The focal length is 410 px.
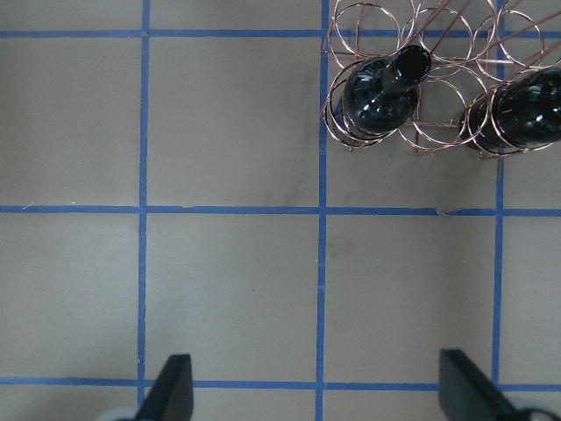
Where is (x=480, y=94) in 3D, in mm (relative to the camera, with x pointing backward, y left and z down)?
(-541, -261, -152)

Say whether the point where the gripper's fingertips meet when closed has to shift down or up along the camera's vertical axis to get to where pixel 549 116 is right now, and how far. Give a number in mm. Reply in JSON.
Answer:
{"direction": "up", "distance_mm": 145}

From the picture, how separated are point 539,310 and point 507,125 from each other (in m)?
0.281

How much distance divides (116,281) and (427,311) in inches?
16.75

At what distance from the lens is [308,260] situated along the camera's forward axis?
21.63 inches

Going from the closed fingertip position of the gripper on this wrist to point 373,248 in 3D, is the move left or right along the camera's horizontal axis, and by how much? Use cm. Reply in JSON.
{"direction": "right", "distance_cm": 10.8}

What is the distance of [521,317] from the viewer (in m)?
0.546

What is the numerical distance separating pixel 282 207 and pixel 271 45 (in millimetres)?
219

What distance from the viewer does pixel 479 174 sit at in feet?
1.785

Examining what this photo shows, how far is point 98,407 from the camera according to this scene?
55.7 cm

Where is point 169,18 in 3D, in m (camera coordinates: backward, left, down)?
(-0.546, 0.157, -0.255)

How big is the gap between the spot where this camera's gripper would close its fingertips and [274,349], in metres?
0.415

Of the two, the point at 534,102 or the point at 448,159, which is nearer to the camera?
the point at 534,102

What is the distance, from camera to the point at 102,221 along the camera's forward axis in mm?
552

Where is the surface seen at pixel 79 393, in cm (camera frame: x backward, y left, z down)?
(-55.7, 28.5, 25.6)

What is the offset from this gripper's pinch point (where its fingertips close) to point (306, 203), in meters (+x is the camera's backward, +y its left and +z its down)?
(-0.388, -0.017, -0.065)

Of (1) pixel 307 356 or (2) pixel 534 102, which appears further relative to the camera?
(1) pixel 307 356

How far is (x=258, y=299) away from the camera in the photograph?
551mm

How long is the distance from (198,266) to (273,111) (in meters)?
0.233

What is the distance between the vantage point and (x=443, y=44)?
54.3 centimetres

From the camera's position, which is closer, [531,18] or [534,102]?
[534,102]

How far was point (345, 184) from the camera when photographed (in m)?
0.547

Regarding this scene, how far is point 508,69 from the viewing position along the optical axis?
0.543 meters

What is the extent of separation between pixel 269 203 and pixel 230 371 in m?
0.236

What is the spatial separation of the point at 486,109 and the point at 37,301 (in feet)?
2.050
